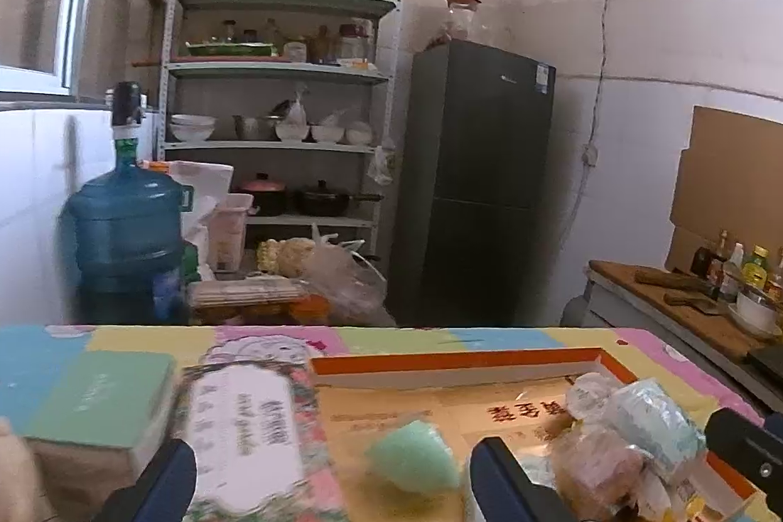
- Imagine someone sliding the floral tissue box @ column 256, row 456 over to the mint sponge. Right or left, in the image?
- Right
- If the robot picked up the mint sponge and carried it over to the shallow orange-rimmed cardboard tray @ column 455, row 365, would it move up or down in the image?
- Up
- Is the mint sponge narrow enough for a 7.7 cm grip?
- Yes
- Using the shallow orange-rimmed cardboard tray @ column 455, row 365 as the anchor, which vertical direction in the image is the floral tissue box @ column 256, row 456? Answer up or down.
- Down
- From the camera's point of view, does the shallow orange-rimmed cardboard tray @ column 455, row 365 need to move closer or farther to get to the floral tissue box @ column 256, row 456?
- Closer
